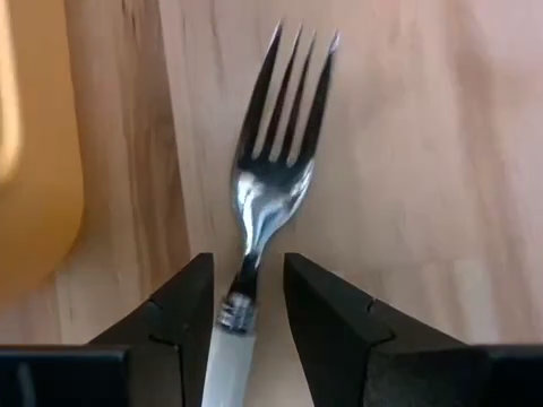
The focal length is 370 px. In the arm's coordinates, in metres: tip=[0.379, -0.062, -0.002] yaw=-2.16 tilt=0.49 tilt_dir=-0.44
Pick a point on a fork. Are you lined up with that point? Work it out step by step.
Fork: pixel (270, 180)
Going straight down, the gripper lands at: (253, 270)
Error right in the picture ≈ 0.006 m
Error up in the picture ≈ 0.028 m
Picture right, in the arm's axes = (cos(yaw), sin(yaw)) = (cos(-2.16), sin(-2.16)) = (-0.556, -0.831)
Picture up, in the arm's axes = (-sin(yaw), cos(yaw)) = (0.831, -0.556)
Move = error right * picture right + error up * picture up = 0.006 * (-0.556, -0.831) + 0.028 * (0.831, -0.556) = (0.020, -0.021) m
Target = tip + move = (0.379, -0.062) + (0.020, -0.021) = (0.399, -0.083) m
Length of the move = sqrt(0.020^2 + (-0.021)^2) = 0.029 m
Lined up (within 0.02 m)? 0.029 >= 0.02, so no
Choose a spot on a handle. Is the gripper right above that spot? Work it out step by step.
Handle: pixel (231, 346)
Going straight down, the gripper lands at: (253, 270)
Error right in the picture ≈ -0.007 m
Error up in the picture ≈ -0.022 m
Picture right, in the arm's axes = (cos(yaw), sin(yaw)) = (cos(-2.16), sin(-2.16)) = (-0.556, -0.831)
Picture up, in the arm's axes = (-sin(yaw), cos(yaw)) = (0.831, -0.556)
Move = error right * picture right + error up * picture up = -0.007 * (-0.556, -0.831) + (-0.022) * (0.831, -0.556) = (-0.014, 0.018) m
Target = tip + move = (0.379, -0.062) + (-0.014, 0.018) = (0.365, -0.044) m
Length of the move = sqrt((-0.014)^2 + 0.018^2) = 0.023 m
Lined up (within 0.02 m)? 0.023 >= 0.02, so no
